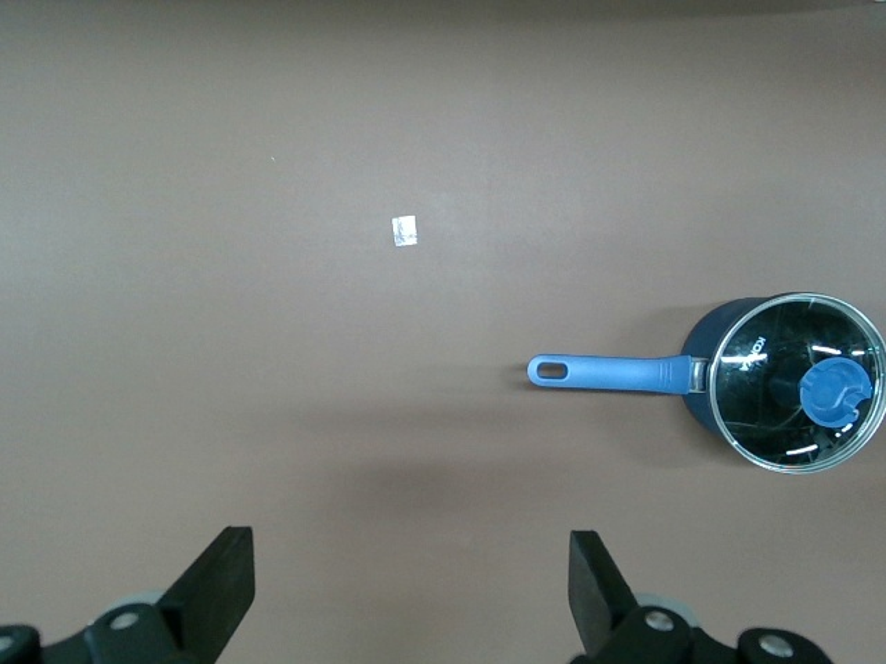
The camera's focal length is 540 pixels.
[request] What's the camera depth reading for the small white scrap at (406, 233)?
[reply] 0.576 metres.
[request] TCP to the pot at (709, 346), side/vertical/depth components?
[reply] Right by 0.265 metres; up by 0.023 metres; forward by 0.359 metres.
[request] What vertical correction in the tool frame aligns the tool tip with the small white scrap at (406, 233)?
[reply] Up by 0.138 metres.
[request] Could you work out how far sideways the hand must move to line up with the small white scrap at (406, 233)?
[reply] Left by 0.034 metres.
